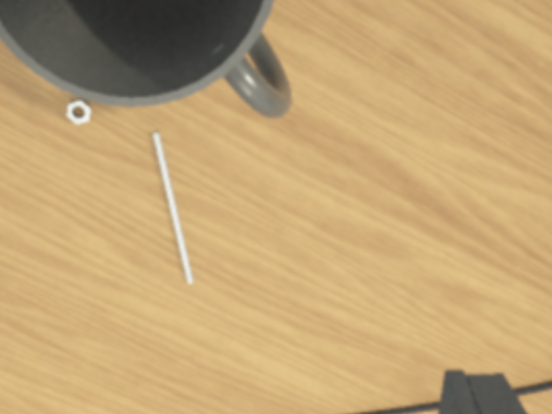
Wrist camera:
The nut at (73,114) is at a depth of 36.1 centimeters.
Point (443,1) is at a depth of 35.1 centimeters.
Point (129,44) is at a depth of 29.2 centimeters.
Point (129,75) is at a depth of 26.3 centimeters.
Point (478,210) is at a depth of 40.1 centimeters.
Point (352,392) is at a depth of 45.2 centimeters.
